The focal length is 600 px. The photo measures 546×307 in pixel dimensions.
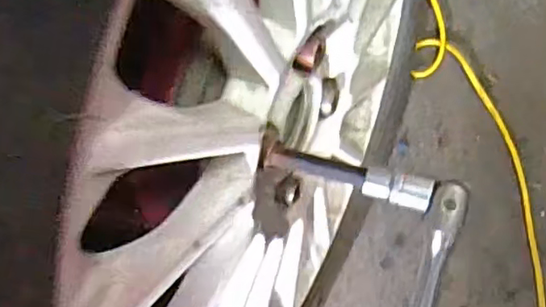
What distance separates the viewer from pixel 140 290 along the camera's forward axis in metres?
0.26

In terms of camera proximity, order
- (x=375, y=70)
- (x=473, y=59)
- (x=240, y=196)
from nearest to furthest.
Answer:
1. (x=240, y=196)
2. (x=375, y=70)
3. (x=473, y=59)

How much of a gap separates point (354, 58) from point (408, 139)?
22.3cm

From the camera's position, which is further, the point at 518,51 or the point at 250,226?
the point at 518,51

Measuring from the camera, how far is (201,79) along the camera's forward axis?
337mm

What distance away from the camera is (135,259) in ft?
0.87

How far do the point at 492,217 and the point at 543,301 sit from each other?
101mm

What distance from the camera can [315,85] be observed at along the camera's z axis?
0.41 metres

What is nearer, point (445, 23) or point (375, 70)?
point (375, 70)

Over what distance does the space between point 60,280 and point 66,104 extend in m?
0.07

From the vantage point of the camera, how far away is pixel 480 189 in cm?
61.3

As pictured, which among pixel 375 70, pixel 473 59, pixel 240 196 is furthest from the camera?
pixel 473 59

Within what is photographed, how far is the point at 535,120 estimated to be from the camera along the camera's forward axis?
601 millimetres

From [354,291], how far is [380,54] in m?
0.26

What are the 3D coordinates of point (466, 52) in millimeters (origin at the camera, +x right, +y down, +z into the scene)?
(208, -109, 626)

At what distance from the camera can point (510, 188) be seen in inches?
23.65

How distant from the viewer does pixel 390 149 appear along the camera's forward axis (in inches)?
25.02

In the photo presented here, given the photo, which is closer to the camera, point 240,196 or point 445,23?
point 240,196

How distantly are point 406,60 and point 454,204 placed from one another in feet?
1.05

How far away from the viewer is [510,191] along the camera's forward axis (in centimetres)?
60.0

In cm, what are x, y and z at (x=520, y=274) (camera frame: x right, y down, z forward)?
(25.8, 12.6, 59.2)

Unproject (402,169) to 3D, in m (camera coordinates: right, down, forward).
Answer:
(0.142, 0.018, 0.639)

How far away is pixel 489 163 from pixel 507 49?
0.12m
